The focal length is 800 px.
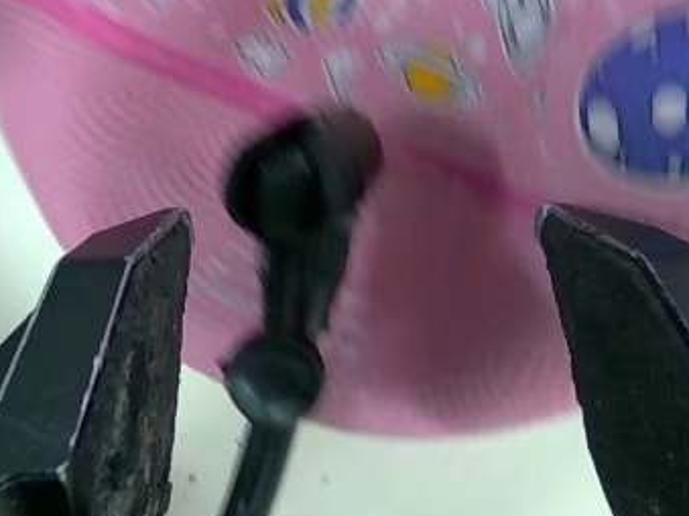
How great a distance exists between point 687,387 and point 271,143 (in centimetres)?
5.9

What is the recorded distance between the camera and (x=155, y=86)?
0.130 meters

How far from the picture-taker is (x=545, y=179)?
0.112 metres

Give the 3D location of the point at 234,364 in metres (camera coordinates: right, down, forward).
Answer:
(-0.015, 0.014, 0.106)

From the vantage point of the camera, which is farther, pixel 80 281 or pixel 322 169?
pixel 322 169

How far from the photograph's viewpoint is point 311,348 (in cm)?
10.6

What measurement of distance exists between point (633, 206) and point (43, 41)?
0.097 metres

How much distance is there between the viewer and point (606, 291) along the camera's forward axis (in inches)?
3.44

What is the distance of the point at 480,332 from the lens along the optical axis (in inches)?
4.65

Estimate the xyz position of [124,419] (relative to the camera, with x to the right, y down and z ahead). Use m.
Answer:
(-0.020, 0.014, 0.072)

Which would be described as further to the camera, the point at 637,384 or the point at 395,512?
the point at 395,512

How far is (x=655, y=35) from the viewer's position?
101mm

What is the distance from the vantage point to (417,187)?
0.121 metres

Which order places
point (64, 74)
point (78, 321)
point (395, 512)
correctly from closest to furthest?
point (78, 321), point (64, 74), point (395, 512)

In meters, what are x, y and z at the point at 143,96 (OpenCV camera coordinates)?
(-0.034, -0.027, 0.131)

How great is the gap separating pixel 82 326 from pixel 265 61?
2.66 inches

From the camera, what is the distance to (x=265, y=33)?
0.403 ft

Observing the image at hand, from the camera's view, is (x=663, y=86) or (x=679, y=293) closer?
(x=679, y=293)

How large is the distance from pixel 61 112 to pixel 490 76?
0.242ft

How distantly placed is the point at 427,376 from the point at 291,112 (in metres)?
0.045

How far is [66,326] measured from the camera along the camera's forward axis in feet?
0.224

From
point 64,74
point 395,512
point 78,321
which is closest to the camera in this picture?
point 78,321

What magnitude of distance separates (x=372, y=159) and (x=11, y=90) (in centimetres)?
7.0
